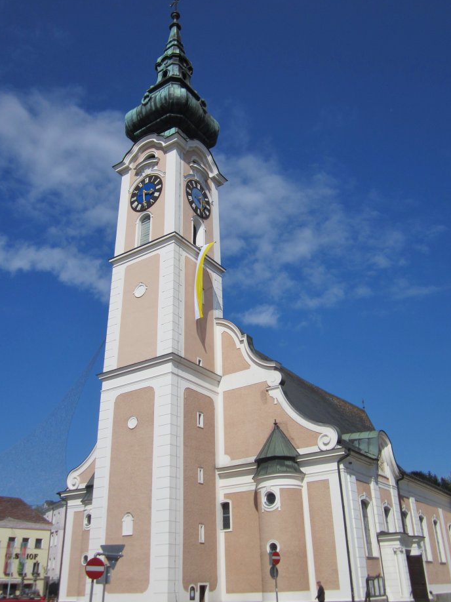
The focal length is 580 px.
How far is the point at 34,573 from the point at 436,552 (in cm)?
3656

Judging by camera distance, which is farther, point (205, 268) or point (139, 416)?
point (205, 268)

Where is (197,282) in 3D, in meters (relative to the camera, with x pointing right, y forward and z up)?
(-1.36, 28.07, 0.88)

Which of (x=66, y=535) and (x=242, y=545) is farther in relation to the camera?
(x=66, y=535)

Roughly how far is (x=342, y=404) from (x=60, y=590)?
2145cm

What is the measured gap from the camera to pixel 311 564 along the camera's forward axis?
22165 millimetres

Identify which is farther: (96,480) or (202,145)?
(202,145)

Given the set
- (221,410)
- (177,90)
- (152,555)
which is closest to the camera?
(152,555)

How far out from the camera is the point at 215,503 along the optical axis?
24905mm

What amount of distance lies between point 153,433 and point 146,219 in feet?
39.9

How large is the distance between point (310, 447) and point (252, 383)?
4.27 m

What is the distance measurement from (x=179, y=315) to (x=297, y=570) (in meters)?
11.7

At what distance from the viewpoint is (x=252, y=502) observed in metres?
24.4

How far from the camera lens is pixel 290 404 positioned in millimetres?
25376

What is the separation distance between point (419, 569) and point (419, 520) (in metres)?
7.15

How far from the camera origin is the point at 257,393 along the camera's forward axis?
87.2 feet

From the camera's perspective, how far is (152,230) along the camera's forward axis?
2988 cm

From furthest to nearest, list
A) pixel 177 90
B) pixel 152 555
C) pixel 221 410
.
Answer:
pixel 177 90
pixel 221 410
pixel 152 555

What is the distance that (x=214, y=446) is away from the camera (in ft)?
85.8

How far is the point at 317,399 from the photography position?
33.9 metres

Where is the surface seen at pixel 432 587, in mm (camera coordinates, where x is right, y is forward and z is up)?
(10935, 30418, -15080)

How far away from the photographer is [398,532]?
2429 centimetres

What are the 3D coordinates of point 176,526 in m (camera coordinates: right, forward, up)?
(-1.88, 22.14, -8.67)
